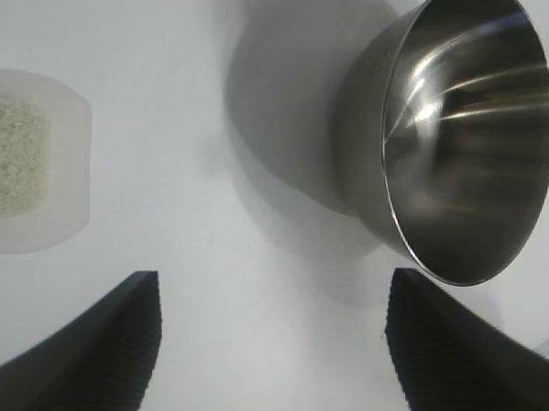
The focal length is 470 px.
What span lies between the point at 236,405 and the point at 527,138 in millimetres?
299

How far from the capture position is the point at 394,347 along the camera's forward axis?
0.393 feet

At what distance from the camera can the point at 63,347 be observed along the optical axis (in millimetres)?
84

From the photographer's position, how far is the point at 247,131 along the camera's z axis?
338 millimetres

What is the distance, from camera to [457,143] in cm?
39.2

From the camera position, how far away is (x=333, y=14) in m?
0.378

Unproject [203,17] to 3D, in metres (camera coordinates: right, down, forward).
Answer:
(-0.047, -0.125, 0.313)

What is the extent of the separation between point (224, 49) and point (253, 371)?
0.774ft

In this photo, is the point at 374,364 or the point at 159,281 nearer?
the point at 159,281

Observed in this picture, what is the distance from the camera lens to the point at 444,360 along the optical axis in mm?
90

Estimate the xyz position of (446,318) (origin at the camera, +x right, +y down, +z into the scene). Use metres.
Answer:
(0.034, 0.022, 0.094)

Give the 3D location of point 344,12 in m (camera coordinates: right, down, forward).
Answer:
(0.057, -0.158, 0.384)

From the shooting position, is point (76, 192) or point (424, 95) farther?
point (424, 95)

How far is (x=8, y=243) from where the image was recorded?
0.867 ft

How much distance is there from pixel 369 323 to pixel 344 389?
60mm

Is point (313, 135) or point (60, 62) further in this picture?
point (313, 135)

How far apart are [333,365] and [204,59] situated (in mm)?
269

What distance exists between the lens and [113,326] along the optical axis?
0.093m

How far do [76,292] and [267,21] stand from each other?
224mm

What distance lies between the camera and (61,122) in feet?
0.889

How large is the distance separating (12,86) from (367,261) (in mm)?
298
